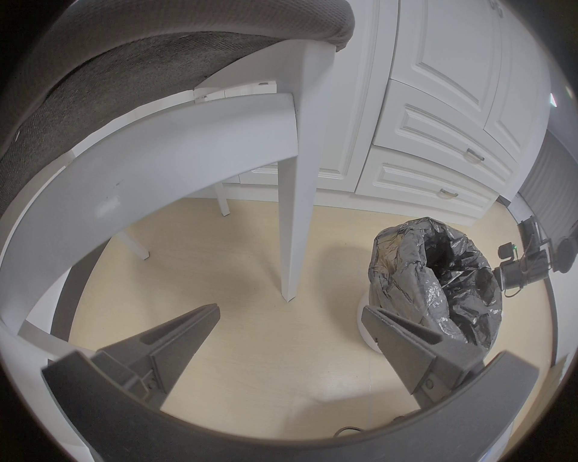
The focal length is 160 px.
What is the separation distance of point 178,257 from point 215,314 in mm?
449

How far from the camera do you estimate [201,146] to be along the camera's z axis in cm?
5.5

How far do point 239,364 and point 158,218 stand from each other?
61.1 centimetres

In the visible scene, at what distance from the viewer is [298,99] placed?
0.070 metres

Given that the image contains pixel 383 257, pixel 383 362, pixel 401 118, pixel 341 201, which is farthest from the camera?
pixel 341 201

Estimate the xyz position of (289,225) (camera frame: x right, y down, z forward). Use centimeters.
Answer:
(0.1, -0.6, 15.4)

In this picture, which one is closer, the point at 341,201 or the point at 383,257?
the point at 383,257

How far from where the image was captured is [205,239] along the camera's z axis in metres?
0.476

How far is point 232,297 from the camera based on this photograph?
363mm

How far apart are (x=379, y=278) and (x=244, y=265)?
0.338 metres

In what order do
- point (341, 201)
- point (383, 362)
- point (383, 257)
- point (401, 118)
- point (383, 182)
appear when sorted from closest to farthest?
point (383, 257), point (383, 362), point (401, 118), point (383, 182), point (341, 201)

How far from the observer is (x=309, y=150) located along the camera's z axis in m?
0.098

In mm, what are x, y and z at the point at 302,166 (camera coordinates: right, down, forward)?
(10, -46, 106)

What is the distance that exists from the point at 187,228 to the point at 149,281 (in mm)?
222

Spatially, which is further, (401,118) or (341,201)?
(341,201)

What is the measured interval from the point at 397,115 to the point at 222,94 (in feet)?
1.485

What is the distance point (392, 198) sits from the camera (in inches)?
19.77

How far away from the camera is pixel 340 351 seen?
286mm

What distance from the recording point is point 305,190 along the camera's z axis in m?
0.126

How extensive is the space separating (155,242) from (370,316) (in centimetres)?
64.4

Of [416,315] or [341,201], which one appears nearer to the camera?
[416,315]

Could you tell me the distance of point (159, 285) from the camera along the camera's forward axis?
0.361 metres

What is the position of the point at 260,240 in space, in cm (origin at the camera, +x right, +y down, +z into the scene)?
(-8.5, 2.8, 48.1)
